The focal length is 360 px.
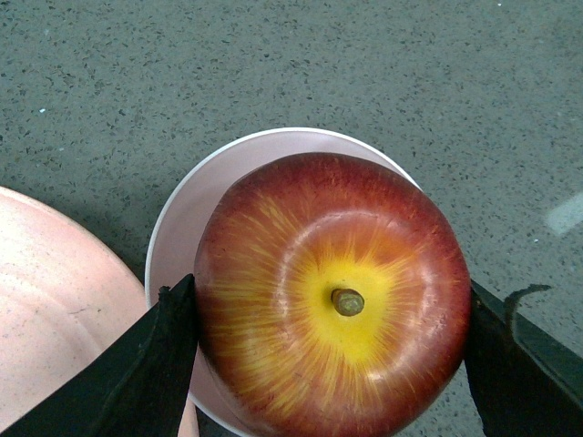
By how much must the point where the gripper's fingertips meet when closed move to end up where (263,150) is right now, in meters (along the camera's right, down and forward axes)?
(-0.021, -0.048, 0.043)

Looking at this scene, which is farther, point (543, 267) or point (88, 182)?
point (543, 267)

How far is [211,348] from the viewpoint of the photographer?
8.3 centimetres

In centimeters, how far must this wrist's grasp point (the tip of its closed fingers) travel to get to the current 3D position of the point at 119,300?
8.7

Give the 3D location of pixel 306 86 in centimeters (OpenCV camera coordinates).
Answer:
(0.9, -8.0, 21.2)

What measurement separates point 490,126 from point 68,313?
254 mm

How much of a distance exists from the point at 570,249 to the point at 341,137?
0.557ft

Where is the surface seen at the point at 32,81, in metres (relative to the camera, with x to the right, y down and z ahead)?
(-0.130, -0.072, 0.180)

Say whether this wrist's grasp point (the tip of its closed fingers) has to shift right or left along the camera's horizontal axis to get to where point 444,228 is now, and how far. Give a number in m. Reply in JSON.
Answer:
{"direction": "right", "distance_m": 0.028}

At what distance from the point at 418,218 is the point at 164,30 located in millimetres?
190

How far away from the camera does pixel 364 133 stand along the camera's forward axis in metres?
0.210

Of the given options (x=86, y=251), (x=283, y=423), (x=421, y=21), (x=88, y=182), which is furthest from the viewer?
(x=421, y=21)

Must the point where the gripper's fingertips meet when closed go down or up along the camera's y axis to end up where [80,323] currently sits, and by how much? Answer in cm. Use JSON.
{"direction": "down", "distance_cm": 2.2}

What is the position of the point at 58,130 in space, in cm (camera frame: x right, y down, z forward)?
(-11.3, -4.6, 17.5)

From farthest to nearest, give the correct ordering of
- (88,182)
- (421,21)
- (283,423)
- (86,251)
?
(421,21) → (88,182) → (86,251) → (283,423)

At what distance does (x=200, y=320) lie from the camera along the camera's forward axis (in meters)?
0.088

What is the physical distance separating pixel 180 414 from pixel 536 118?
0.895 ft

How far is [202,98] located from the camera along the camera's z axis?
19.7cm

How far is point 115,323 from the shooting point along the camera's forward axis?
146 mm

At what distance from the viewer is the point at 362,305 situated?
0.080m

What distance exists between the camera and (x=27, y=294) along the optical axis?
5.72 inches

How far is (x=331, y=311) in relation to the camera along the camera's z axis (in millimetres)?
82

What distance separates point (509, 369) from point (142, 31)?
228mm

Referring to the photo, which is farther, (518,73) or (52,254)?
(518,73)

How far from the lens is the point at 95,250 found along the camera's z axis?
0.136m

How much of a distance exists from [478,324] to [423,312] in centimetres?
1.6

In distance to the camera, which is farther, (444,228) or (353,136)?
(353,136)
